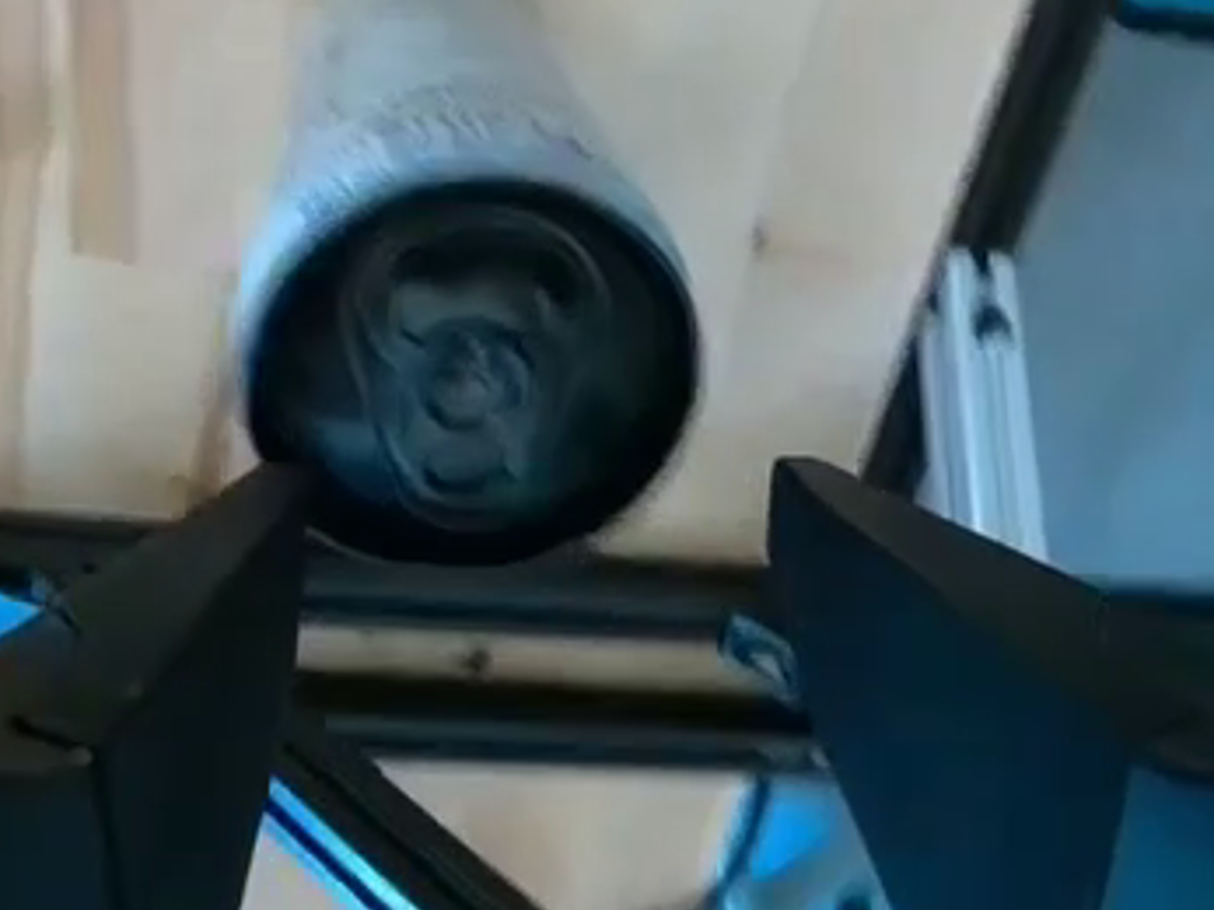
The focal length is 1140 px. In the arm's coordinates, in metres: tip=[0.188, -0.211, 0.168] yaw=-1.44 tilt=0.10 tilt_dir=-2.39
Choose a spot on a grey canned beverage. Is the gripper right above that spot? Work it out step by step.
Grey canned beverage: at (463, 309)
Going straight down, the gripper lands at: (519, 392)
Gap right in the picture ≈ -0.007 m
Gap up in the picture ≈ 0.010 m
Picture right, in the arm's axes = (cos(yaw), sin(yaw)) = (cos(-1.44), sin(-1.44)) = (0.130, -0.991)
Picture up, in the arm's axes = (-sin(yaw), cos(yaw)) = (0.991, 0.130)
Move = gap right × picture right + gap up × picture up = -0.007 × (0.130, -0.991) + 0.010 × (0.991, 0.130) = (0.009, 0.008) m
New position = tip + move = (0.188, -0.211) + (0.009, 0.008) = (0.197, -0.203) m
Distance to move = √(0.009² + 0.008²) = 0.012 m
Lined up (within 0.02 m)? 0.012 < 0.02, so yes
